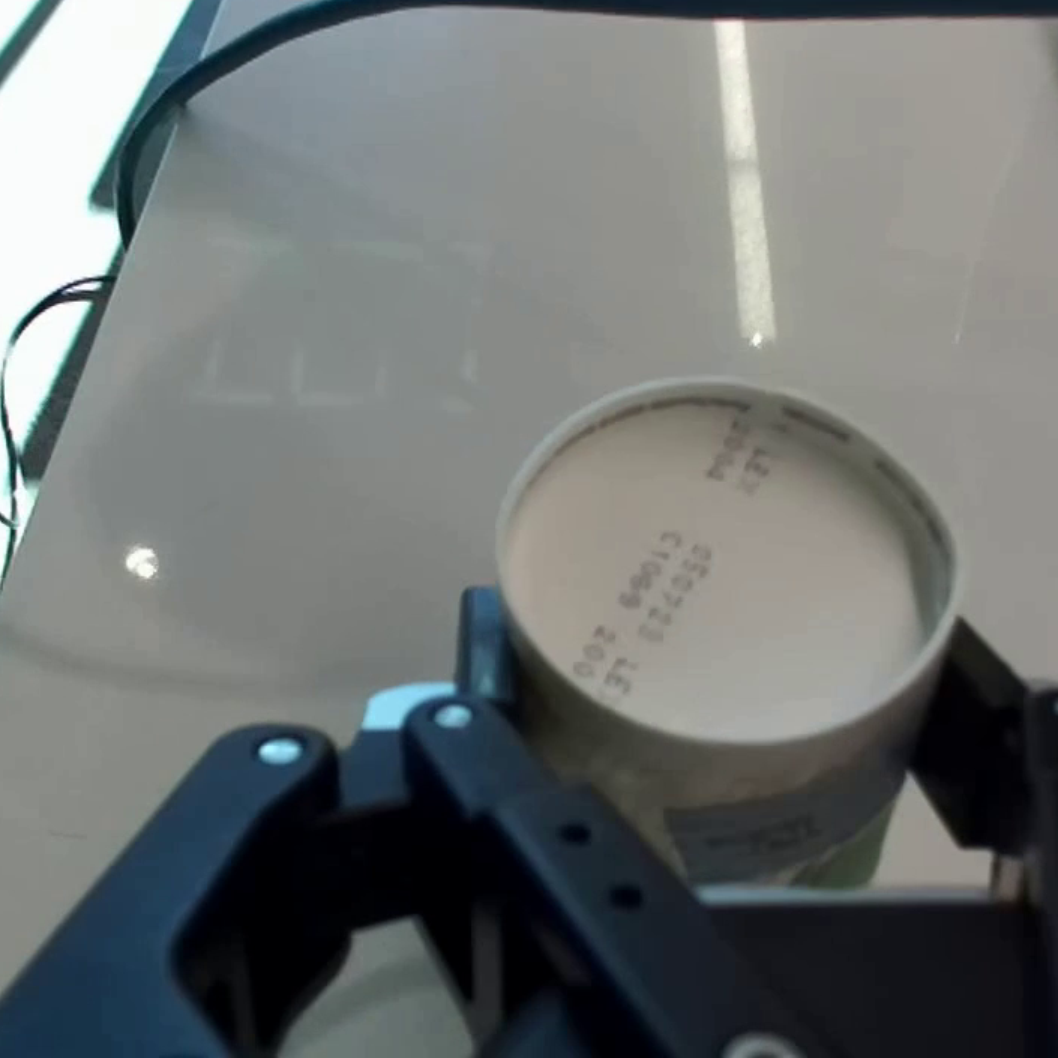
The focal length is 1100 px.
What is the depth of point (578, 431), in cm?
15.9
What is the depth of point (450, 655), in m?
0.29
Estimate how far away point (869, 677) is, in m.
0.14
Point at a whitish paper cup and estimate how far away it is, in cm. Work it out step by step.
Position in the image: (721, 578)
Opposite edges: (535, 451), (906, 768)
Span in pixels = √((906 - 535)² + (768 - 451)²) = 488 px
Real span ≈ 6.5 cm
Depth = focal length × real span / span in pixels = 1100 × 6.5 / 488 = 14.7 cm
